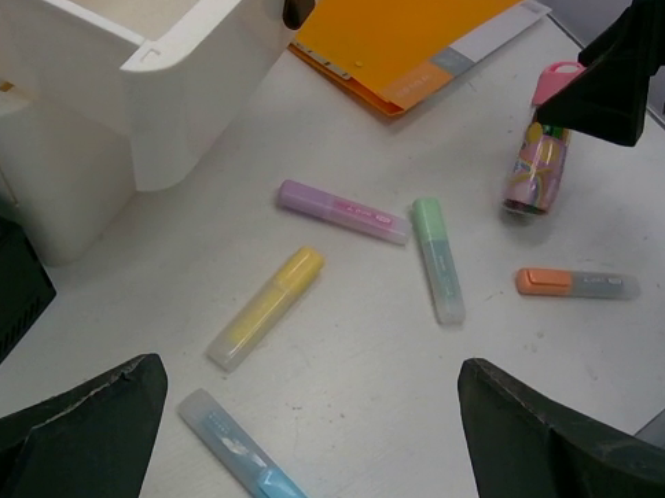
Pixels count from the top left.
The axial distance from the jaws to the blue highlighter seen at x=279, y=495 is 0.043 metres.
The approach-axis offset between the TCP and the drawer seen at x=154, y=55 is 0.130 metres.
To center on the drawer seen at x=154, y=55, the arm must translate left.
To bring the tool in line with the blue highlighter seen at x=279, y=495, nudge it left.
